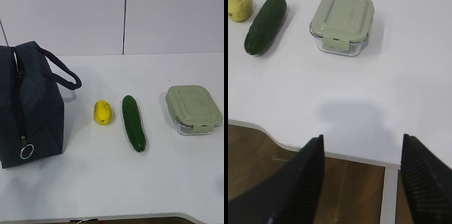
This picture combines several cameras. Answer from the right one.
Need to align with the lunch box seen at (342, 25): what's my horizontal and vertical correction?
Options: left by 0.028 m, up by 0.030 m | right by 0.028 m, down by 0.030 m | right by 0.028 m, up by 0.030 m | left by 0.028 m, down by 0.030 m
left by 0.028 m, up by 0.030 m
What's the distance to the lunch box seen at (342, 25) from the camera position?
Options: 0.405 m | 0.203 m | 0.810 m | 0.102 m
0.405 m
